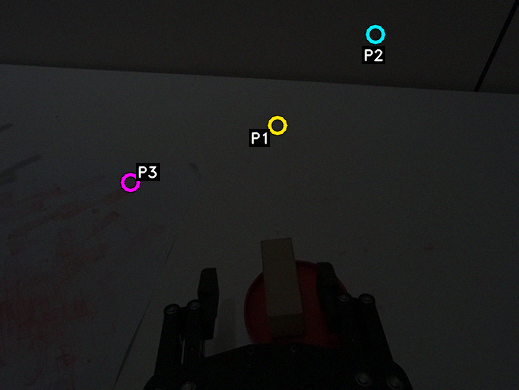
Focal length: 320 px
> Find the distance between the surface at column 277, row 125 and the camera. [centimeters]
32.5 cm
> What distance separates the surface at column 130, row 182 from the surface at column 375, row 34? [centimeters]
28.5 cm
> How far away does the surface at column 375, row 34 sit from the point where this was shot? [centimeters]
32.7 cm
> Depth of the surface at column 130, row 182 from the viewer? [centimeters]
28.5 cm
